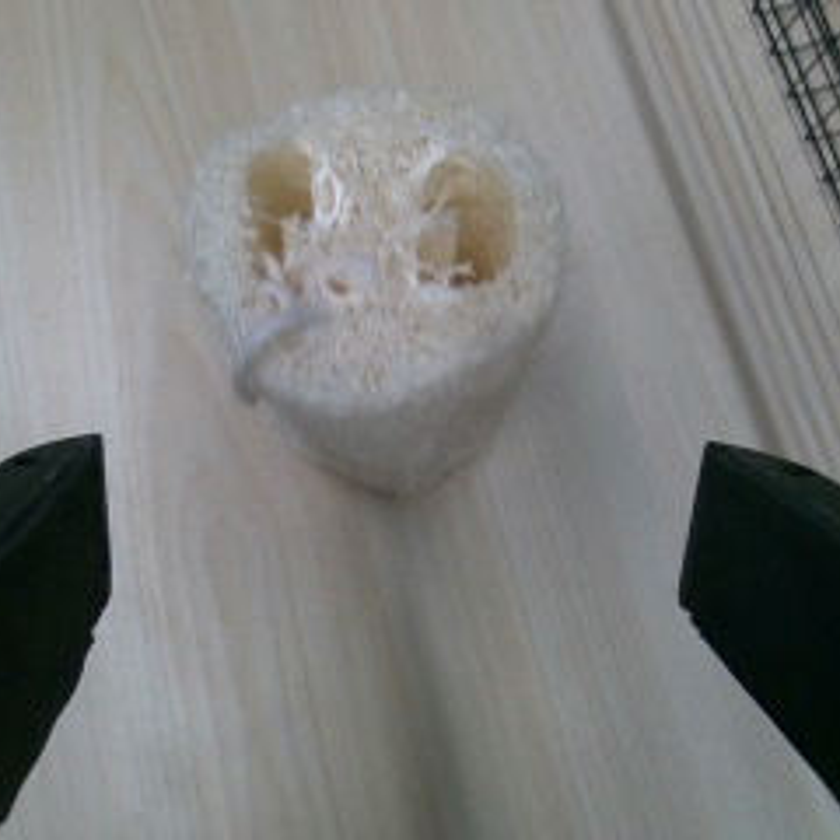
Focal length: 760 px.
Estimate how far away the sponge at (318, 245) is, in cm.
11.7
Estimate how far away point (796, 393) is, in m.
0.19
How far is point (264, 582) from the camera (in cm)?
18.9
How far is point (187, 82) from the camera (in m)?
0.22
